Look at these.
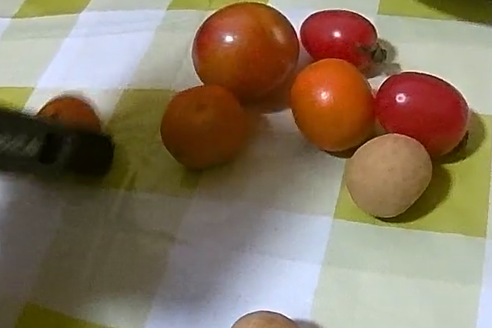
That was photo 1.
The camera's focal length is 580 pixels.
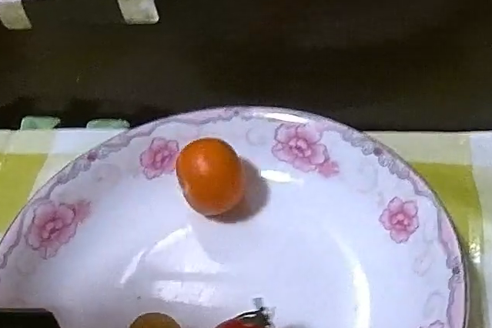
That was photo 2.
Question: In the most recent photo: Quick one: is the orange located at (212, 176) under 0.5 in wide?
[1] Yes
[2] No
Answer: 2

